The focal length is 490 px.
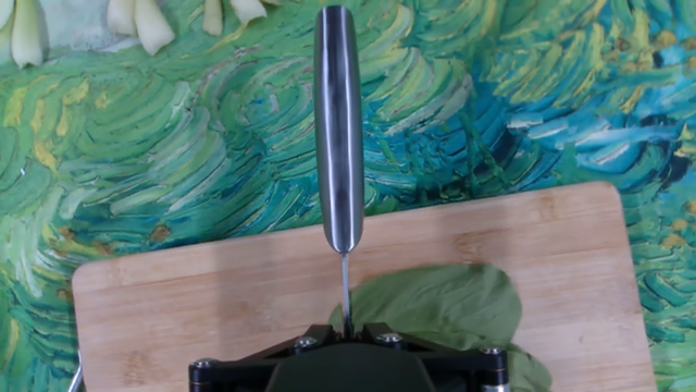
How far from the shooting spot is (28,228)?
269 mm

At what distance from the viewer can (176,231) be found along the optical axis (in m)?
0.25

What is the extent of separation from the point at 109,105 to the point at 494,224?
9.75 inches

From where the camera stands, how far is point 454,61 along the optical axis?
23.2 cm

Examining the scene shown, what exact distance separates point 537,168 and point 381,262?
0.334 ft

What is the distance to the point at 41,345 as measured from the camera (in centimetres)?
25.2

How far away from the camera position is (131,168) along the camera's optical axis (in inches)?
10.40

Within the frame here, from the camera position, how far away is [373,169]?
0.760 feet

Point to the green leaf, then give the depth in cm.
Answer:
[446,307], 19.5 cm

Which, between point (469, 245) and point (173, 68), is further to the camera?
point (173, 68)

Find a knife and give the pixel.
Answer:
(338, 131)

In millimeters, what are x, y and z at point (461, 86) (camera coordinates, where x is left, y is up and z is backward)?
(-98, 43, -229)

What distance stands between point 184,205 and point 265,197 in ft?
0.17

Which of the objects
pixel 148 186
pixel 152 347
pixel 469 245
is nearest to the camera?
pixel 469 245

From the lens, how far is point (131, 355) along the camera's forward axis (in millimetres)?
228

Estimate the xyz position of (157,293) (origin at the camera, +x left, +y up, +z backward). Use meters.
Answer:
(0.077, -0.076, -0.232)

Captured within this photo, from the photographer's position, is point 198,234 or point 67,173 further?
point 67,173

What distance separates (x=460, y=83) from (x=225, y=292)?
18.1 cm

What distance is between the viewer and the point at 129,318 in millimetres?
232
